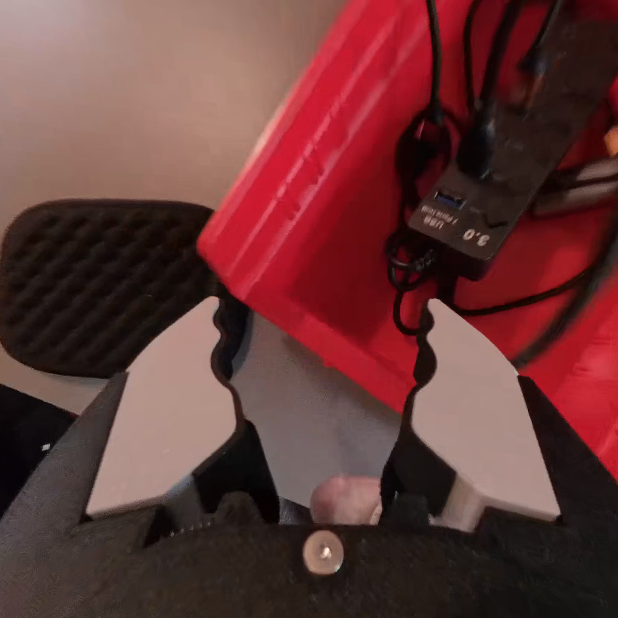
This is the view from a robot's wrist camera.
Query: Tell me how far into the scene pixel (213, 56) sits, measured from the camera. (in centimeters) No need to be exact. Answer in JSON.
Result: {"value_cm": 26}
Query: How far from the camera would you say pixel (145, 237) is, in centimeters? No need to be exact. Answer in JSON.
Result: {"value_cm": 24}
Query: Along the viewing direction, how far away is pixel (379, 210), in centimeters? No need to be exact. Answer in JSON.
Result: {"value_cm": 23}
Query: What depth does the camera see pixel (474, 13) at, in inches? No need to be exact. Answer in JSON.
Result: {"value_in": 9}
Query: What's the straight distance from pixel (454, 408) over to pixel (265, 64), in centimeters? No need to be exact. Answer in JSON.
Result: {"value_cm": 27}
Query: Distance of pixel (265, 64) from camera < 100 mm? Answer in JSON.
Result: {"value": false}
